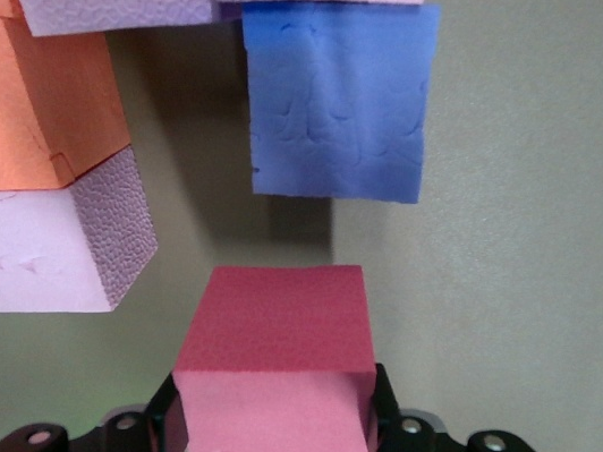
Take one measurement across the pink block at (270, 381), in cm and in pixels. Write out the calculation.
Real span: about 5.7 cm
Edge pixels: (176, 381), (374, 381)
Span in pixels = 374 - 176 = 198 px
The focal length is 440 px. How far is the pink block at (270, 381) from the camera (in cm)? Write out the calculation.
Depth = focal length * real span / span in pixels = 440 * 5.7 / 198 = 12.7 cm
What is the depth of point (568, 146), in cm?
19.2
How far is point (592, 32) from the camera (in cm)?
17.0
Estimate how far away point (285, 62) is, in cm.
13.5
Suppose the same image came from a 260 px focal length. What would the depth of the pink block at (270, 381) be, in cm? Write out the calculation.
Depth = focal length * real span / span in pixels = 260 * 5.7 / 198 = 7.5 cm
